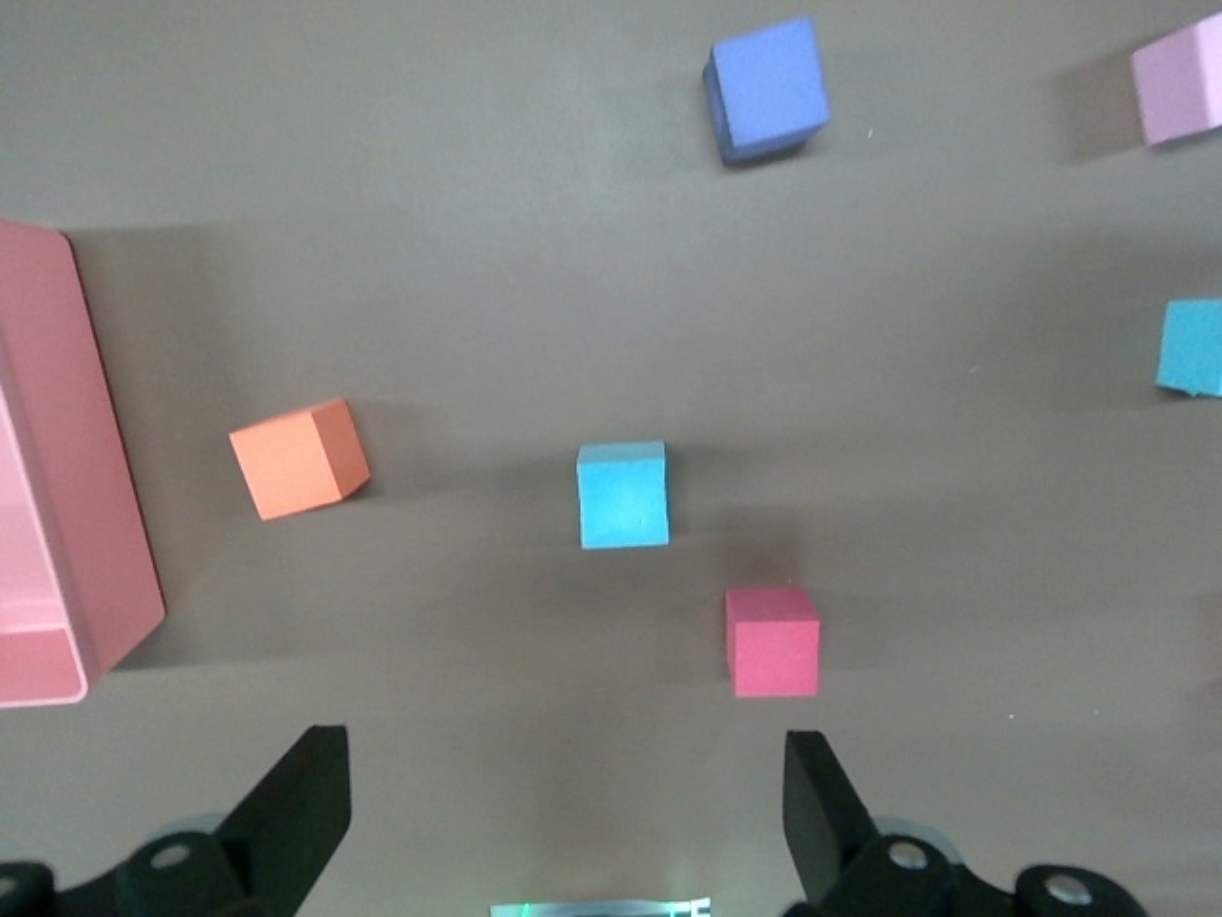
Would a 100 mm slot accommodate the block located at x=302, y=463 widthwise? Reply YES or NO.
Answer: YES
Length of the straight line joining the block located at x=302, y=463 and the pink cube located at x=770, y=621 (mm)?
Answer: 335 mm
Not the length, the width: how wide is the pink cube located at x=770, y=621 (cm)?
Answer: 6.3 cm
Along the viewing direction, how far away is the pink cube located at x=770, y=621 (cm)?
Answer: 51.1 cm
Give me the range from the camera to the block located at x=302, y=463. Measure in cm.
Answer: 49.3 cm
